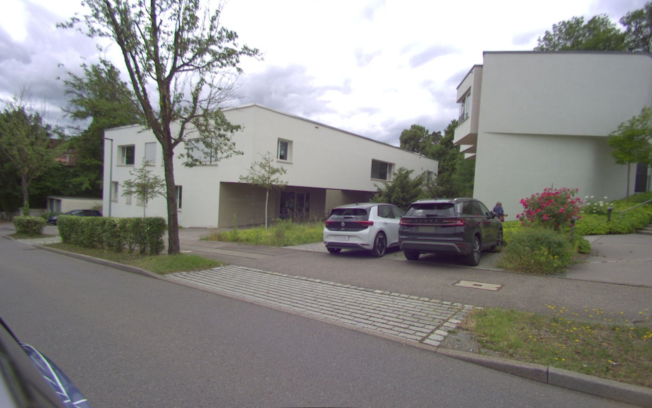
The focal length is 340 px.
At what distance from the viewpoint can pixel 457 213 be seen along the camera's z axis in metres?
7.77

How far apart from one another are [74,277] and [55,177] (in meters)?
39.1

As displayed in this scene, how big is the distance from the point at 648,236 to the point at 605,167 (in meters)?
7.37

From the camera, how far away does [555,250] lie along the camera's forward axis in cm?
757

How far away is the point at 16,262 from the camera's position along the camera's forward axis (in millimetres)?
9985

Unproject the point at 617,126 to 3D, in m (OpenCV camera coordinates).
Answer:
(14.60, -3.65, 16.69)

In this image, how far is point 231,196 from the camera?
916 inches

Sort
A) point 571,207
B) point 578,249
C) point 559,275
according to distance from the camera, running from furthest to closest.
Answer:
point 571,207 > point 578,249 > point 559,275

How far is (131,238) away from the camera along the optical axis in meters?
9.96

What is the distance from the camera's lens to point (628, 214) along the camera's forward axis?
46.7 feet

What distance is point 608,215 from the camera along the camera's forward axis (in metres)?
14.5

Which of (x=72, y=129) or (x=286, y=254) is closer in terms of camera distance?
(x=286, y=254)

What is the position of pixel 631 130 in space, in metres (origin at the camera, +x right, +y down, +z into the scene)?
(14.36, -3.25, 15.68)

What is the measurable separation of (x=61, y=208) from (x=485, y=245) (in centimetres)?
4136

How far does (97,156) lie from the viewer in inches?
1651

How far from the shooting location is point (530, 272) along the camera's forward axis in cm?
739

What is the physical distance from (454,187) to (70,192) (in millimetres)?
42533

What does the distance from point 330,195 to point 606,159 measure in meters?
26.1

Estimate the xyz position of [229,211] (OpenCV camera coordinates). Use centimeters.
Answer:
(-629, 60, 2322)

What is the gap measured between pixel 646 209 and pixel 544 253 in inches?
464

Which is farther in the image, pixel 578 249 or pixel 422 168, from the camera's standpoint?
pixel 422 168

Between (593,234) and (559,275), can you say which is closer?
(559,275)

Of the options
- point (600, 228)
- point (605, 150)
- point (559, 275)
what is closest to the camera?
point (559, 275)
